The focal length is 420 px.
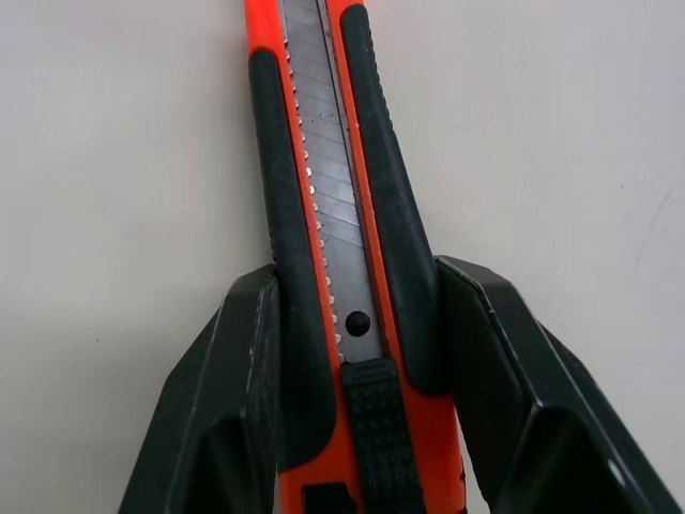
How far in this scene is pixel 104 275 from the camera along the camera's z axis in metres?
0.103

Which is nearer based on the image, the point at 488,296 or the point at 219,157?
the point at 488,296

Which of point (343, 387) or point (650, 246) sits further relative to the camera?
point (650, 246)

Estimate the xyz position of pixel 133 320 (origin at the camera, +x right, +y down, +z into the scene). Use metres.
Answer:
(-0.051, 0.015, 0.100)

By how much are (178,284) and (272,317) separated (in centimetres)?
3.8

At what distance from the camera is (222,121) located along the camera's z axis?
4.37 inches

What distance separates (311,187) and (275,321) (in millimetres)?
31

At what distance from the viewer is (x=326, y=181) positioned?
0.093m

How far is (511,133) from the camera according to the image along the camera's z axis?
115 millimetres

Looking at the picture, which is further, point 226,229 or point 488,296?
point 226,229

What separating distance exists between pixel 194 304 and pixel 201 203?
0.026 m

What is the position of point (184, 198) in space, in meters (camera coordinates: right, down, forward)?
(-0.041, -0.015, 0.107)

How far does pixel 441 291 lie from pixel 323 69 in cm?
6.0

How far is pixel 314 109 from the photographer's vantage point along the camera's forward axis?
97 millimetres

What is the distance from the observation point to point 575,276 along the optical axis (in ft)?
0.359

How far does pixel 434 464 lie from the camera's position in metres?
0.078

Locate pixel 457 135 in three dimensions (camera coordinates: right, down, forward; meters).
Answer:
(0.031, -0.034, 0.116)

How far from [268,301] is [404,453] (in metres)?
0.037

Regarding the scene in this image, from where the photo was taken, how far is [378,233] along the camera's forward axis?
0.088m

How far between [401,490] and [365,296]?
0.037m

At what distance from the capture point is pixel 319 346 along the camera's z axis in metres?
0.081
